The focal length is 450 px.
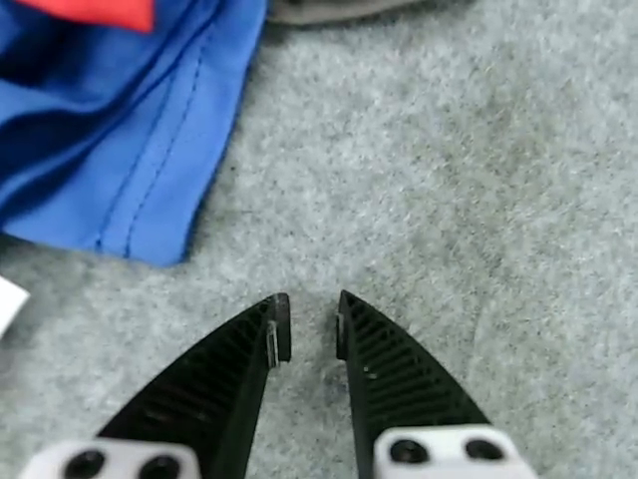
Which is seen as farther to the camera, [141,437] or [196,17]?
[196,17]

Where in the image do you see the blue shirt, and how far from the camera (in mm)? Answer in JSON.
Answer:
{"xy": [110, 130], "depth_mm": 103}

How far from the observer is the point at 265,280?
122mm

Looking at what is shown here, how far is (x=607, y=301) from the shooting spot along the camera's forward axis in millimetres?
148

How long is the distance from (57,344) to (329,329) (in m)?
0.070

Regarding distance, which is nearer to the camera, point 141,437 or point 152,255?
point 141,437

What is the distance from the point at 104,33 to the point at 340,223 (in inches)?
2.79

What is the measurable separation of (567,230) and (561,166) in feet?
0.065

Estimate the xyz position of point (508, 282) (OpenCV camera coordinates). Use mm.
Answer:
(61, 15, 138)

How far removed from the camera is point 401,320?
133mm

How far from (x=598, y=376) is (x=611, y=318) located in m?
0.021

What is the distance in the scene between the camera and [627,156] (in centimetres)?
13.9

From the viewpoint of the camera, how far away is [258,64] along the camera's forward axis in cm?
11.1

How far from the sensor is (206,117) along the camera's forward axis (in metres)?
0.105

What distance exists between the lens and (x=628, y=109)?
13.6cm

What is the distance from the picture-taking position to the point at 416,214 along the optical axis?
127mm

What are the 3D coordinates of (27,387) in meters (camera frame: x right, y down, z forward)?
(-0.070, 0.038, 0.114)

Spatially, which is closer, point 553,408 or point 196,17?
point 196,17
